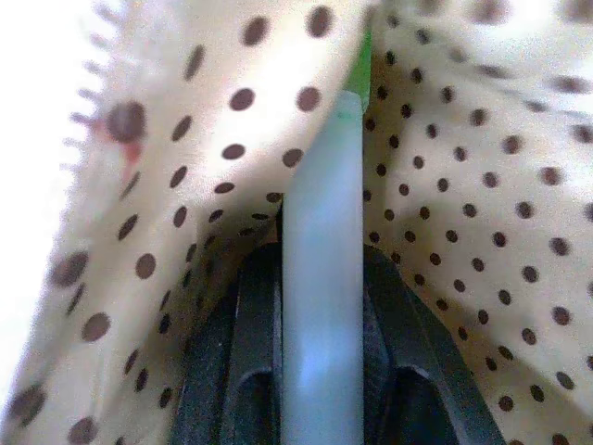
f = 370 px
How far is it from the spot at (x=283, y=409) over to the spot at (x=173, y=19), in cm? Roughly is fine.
7 cm
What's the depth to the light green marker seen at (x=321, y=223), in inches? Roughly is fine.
3 in
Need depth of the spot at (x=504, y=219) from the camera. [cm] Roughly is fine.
8 cm
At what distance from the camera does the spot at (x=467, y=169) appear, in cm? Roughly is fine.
8 cm
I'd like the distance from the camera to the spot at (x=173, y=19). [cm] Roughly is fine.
5 cm
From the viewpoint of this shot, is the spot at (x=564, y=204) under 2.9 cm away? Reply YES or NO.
NO
